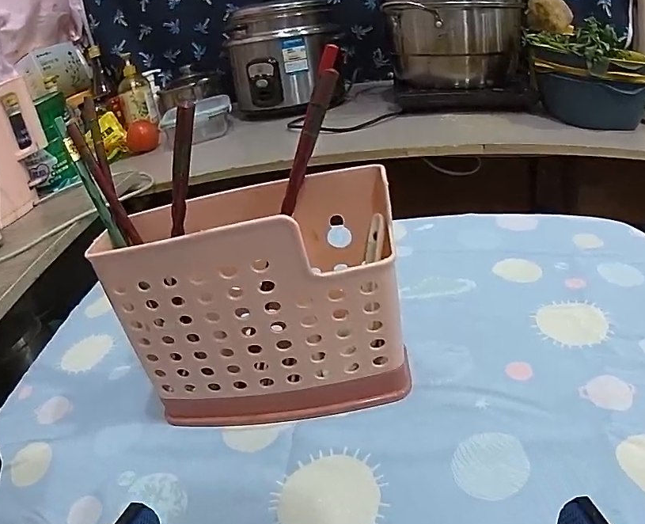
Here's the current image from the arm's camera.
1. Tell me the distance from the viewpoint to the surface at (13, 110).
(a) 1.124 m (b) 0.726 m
(b)
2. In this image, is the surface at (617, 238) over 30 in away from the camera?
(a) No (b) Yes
(a)
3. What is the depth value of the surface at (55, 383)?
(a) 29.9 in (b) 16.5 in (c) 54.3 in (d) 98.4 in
(b)
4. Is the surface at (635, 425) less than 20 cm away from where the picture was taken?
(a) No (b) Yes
(a)
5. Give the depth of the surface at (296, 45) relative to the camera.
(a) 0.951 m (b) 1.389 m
(a)
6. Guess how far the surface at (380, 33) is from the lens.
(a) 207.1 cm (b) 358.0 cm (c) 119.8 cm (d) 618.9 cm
(c)
